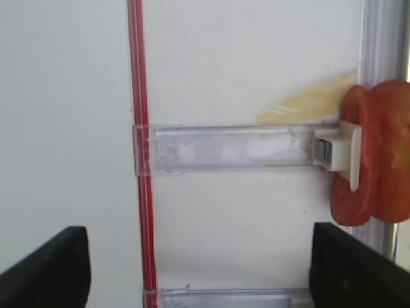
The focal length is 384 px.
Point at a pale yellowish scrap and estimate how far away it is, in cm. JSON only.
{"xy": [303, 112], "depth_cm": 28.6}
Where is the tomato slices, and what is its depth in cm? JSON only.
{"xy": [382, 173], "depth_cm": 25.3}
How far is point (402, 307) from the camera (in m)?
0.071
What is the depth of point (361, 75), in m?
0.279
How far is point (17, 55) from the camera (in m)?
0.283
